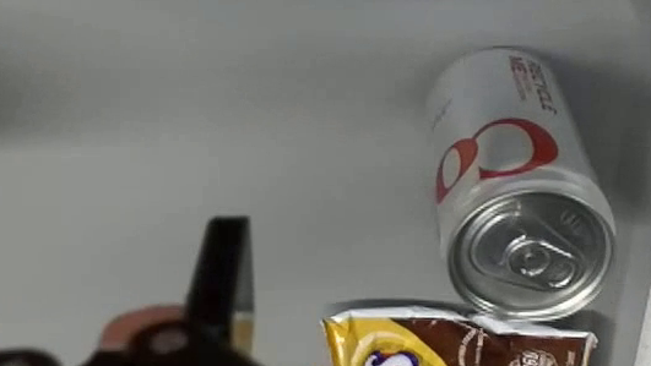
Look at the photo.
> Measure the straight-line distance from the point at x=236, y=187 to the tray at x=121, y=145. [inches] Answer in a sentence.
A straight line from the point at x=236, y=187 to the tray at x=121, y=145 would be 2.1 inches long.
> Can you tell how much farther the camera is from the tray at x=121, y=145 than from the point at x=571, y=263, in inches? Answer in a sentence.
The additional distance from the camera to the tray at x=121, y=145, beyond the point at x=571, y=263, is 3.9 inches.
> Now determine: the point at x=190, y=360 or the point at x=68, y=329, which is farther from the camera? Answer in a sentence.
Seen from the camera, of the point at x=190, y=360 and the point at x=68, y=329 the further one is the point at x=68, y=329.
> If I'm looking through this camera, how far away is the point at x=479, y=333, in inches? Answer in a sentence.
Relative to the camera, the point at x=479, y=333 sits at a depth of 16.8 inches.
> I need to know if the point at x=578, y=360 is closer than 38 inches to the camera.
yes
